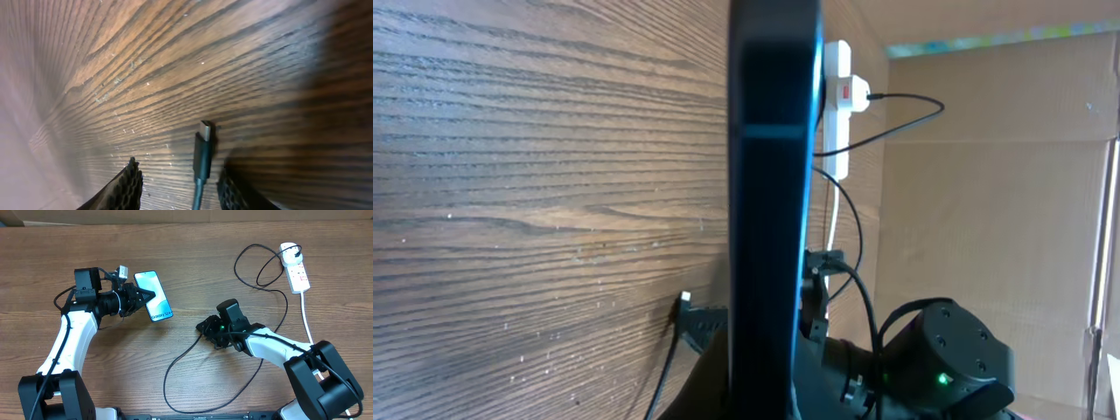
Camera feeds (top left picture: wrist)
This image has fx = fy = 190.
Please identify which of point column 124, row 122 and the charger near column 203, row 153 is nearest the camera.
Closer: the charger near column 203, row 153
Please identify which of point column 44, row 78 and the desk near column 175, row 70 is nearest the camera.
Closer: the desk near column 175, row 70
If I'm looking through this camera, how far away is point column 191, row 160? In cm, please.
Point column 191, row 160 sits about 11.1 cm away.
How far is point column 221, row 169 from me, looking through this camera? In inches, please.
About 3.9 in.
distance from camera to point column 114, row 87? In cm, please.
Point column 114, row 87 sits about 13.6 cm away.
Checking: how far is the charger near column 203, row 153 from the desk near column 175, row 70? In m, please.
Approximately 0.043 m.
